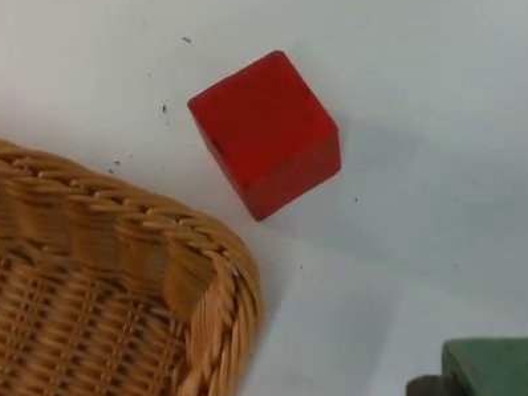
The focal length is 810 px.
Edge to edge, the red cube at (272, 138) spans 4.9 cm.
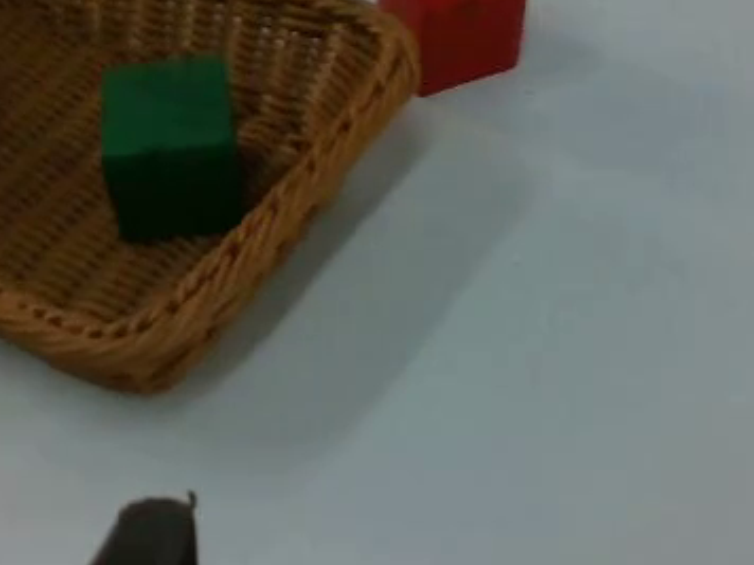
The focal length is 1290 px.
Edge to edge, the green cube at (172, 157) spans 4.7 cm.
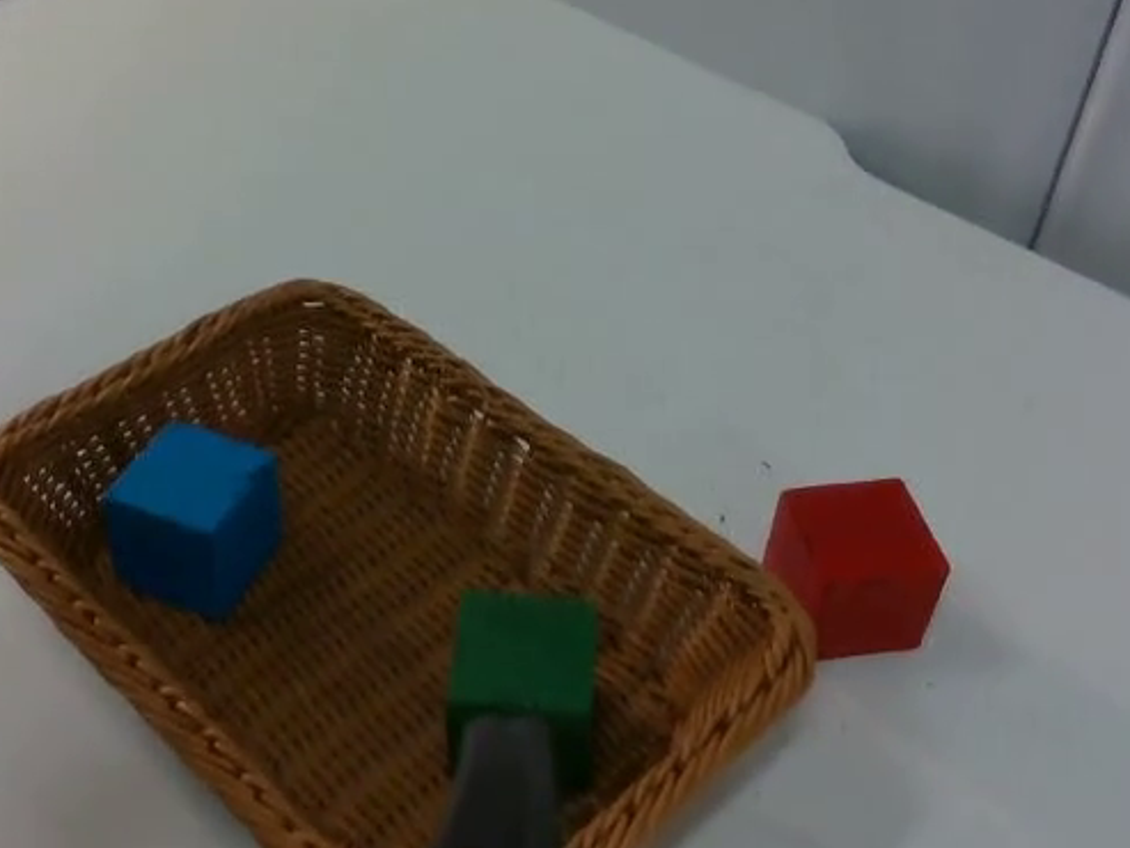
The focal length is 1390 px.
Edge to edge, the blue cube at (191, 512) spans 7.3 cm.
